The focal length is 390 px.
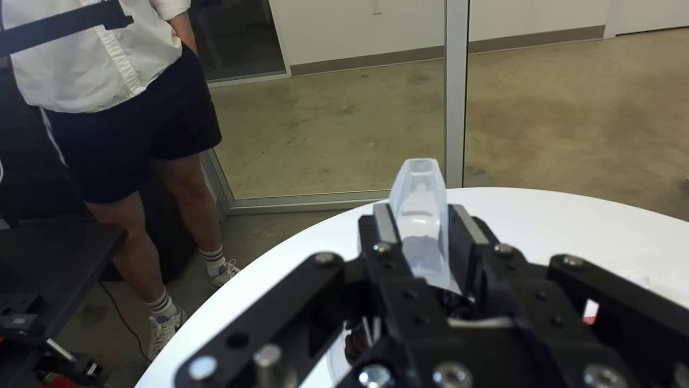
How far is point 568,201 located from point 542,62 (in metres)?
2.43

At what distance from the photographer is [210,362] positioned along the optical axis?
8.5cm

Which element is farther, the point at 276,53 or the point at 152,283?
the point at 276,53

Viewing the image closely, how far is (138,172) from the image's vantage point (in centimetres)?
107.7

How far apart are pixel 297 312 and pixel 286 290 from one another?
1.0 cm

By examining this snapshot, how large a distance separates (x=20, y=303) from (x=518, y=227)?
0.67 m

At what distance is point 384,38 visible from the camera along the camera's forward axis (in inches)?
114.50

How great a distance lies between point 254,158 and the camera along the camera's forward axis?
7.567 feet

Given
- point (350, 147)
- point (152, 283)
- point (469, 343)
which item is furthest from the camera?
point (350, 147)

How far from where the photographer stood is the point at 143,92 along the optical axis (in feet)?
3.24

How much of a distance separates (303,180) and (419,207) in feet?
6.22

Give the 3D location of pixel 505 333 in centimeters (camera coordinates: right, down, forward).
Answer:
(3.9, 3.4, 9.7)

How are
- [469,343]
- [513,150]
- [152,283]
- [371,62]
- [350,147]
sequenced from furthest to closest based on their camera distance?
[371,62], [350,147], [513,150], [152,283], [469,343]

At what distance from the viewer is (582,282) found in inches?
4.46

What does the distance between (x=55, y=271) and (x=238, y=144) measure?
2.00m

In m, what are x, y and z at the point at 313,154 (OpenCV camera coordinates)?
(-0.177, -0.226, 2.228)

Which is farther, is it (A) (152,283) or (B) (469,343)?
(A) (152,283)

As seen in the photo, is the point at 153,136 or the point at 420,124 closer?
the point at 153,136

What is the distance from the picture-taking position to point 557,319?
9.1 centimetres

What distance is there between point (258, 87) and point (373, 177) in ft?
5.49

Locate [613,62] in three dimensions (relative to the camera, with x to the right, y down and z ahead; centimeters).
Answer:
(170.1, -83.5, 249.7)

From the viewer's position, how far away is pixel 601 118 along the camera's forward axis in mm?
2045

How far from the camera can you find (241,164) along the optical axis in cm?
227.7
